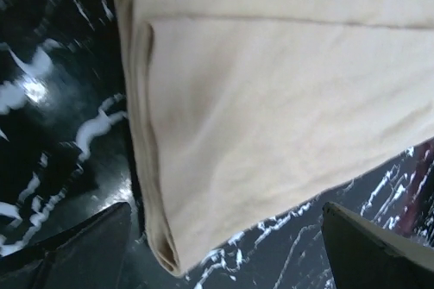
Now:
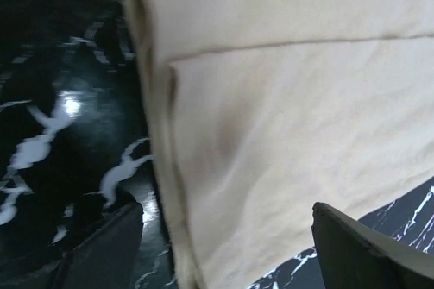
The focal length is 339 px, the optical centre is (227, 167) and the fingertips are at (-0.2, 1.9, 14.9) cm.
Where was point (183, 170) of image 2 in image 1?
[156, 128]
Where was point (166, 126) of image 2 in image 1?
[142, 83]
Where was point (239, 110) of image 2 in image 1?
[210, 77]
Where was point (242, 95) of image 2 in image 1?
[214, 62]
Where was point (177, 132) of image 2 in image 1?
[152, 91]
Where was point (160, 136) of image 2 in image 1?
[135, 93]
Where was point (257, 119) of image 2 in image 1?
[227, 87]
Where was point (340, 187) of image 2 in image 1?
[303, 162]
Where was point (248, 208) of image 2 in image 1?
[216, 173]
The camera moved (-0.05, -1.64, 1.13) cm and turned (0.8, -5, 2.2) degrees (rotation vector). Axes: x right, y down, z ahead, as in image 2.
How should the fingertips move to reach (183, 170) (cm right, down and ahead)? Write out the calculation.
Same point in image 1: (156, 128)
Lens distortion: small
Without the rotation = (156, 128) rotated by (-0.8, 5, -2.2) degrees = (185, 135)
Parallax in y = 135 − 170 = -35 px
Pixels from centre = 135 − 167 = -32 px
Depth = (focal length × move down − pixels from centre × move ahead) ÷ parallax = (339 × (-1.64) − (-32) × 1.13) ÷ (-35) = (-555.96 − (-36.16)) ÷ (-35) = -519.8 ÷ (-35) = 14.9 cm
Right of the camera = (x − centre x) × depth ÷ focal length = (183 − 227) × 14.9 ÷ 339 = -1.9 cm
Down from the camera = (y − centre y) × depth ÷ focal length = (170 − 167) × 14.9 ÷ 339 = 0.1 cm
From the fingertips = (right, down, depth) − fingertips = (-1.9, 0.1, 14.9) − (-0.2, 1.9, 14.9) = (-1.7, -1.8, 0.0) cm
Would closing now pinch that exact spot? maybe
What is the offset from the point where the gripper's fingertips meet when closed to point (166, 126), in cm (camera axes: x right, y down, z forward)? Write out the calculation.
Same point in image 1: (142, 83)
Lens distortion: small
Without the rotation = (142, 83) rotated by (-0.8, 5, -2.2) degrees = (170, 92)
Parallax in y = 92 − 126 = -34 px
Pixels from centre = 92 − 167 = -75 px
Depth = (focal length × move down − pixels from centre × move ahead) ÷ parallax = (339 × (-1.64) − (-75) × 1.13) ÷ (-34) = (-555.96 − (-84.75)) ÷ (-34) = -471.21 ÷ (-34) = 13.9 cm
Right of the camera = (x − centre x) × depth ÷ focal length = (166 − 227) × 13.9 ÷ 339 = -2.5 cm
Down from the camera = (y − centre y) × depth ÷ focal length = (126 − 167) × 13.9 ÷ 339 = -1.7 cm
From the fingertips = (right, down, depth) − fingertips = (-2.5, -1.7, 13.9) − (-0.2, 1.9, 14.9) = (-2.3, -3.6, -1.0) cm
Would closing now pinch that exact spot? no
